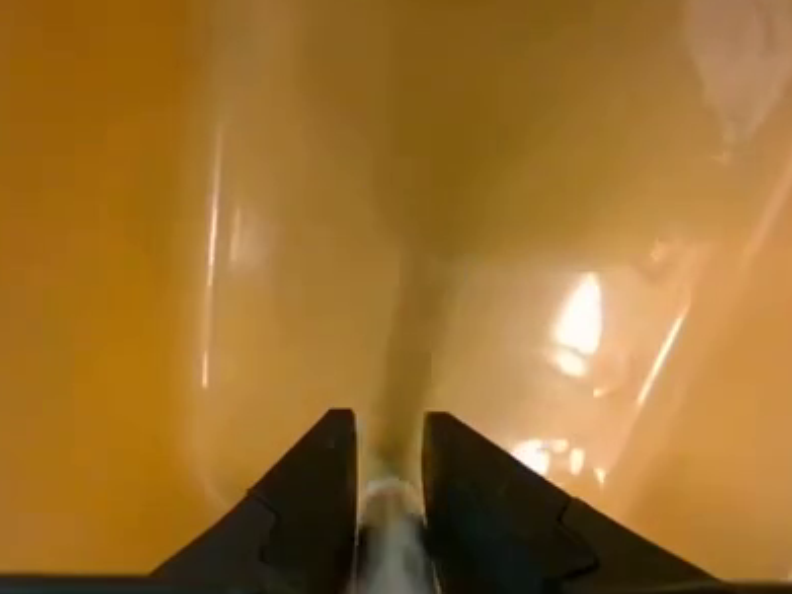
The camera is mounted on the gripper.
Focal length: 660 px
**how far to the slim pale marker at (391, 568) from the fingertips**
21 mm.

